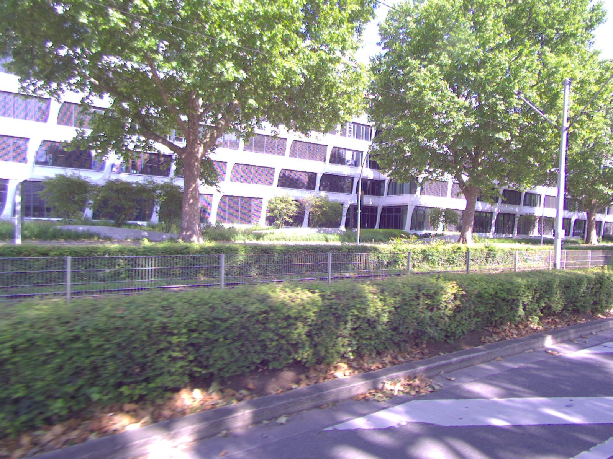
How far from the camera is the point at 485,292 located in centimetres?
528

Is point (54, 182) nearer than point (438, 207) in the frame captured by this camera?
Yes

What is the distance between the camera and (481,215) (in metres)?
55.7

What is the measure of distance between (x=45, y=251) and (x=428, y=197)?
153 feet

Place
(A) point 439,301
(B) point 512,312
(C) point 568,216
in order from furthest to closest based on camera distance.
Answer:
(C) point 568,216 > (B) point 512,312 > (A) point 439,301

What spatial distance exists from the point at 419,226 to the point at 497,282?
45.7 metres

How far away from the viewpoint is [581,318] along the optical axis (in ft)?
21.0

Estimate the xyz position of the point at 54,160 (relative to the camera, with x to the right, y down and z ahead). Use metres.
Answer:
(-22.29, -5.88, 33.59)

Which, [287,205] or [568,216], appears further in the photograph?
[568,216]

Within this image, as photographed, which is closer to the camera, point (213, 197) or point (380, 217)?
point (213, 197)

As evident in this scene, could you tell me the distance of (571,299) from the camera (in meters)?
6.52

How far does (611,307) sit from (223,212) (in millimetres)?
37606

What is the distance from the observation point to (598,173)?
45400 mm

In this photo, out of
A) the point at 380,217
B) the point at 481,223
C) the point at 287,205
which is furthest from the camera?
the point at 481,223

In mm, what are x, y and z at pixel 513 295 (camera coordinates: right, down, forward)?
(3063, 936, 5566)

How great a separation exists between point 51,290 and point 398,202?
44866 mm

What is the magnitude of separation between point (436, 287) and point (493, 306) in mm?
1235

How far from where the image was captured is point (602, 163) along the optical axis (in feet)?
132

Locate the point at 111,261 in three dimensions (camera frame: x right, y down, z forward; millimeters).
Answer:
(-4809, 752, 9309)

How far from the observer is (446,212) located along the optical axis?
41.9m

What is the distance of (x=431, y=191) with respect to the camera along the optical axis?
4997 centimetres

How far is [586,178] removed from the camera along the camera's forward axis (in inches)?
1683

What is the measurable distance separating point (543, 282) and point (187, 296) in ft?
21.0
